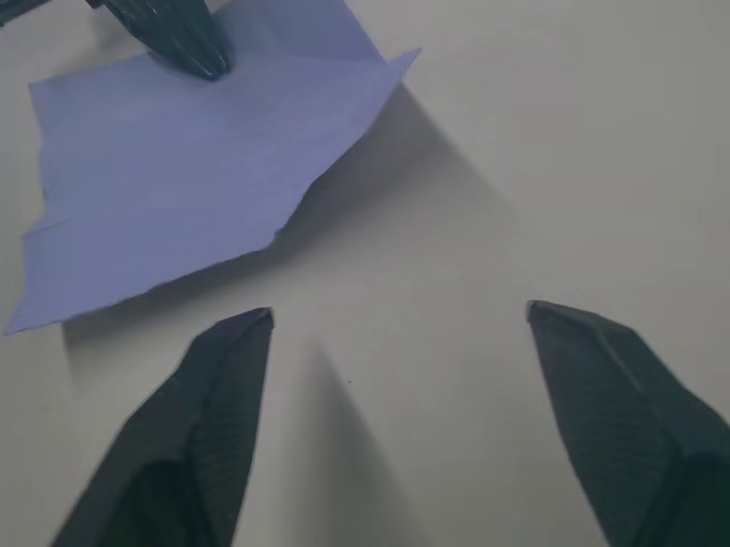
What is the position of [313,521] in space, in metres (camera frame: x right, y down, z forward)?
(-0.011, 0.055, 0.096)

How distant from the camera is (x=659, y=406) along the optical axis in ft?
0.201

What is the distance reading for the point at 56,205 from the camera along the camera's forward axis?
165 mm

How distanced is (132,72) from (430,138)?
146mm

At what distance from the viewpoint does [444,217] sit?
13.6 centimetres

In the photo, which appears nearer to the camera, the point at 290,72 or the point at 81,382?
the point at 81,382

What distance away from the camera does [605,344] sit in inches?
2.79

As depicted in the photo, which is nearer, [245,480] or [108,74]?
[245,480]

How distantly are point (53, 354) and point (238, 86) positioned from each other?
4.95 inches

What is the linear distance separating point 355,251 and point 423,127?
0.053 metres

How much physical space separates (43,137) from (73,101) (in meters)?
0.021

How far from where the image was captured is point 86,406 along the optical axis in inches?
4.86

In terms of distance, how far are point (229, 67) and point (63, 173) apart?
82mm

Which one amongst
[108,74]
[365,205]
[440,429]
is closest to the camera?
[440,429]

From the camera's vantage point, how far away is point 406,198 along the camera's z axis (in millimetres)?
142

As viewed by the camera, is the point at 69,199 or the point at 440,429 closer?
the point at 440,429

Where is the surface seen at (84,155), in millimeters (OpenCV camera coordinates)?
(-116, -48, 182)

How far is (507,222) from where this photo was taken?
0.130 metres

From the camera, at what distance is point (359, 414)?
0.352ft

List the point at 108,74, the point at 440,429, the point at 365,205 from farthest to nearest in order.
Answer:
the point at 108,74 → the point at 365,205 → the point at 440,429

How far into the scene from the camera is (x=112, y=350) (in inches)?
5.12

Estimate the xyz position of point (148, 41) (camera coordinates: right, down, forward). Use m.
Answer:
(-0.097, -0.102, 0.197)

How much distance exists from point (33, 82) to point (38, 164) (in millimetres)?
64
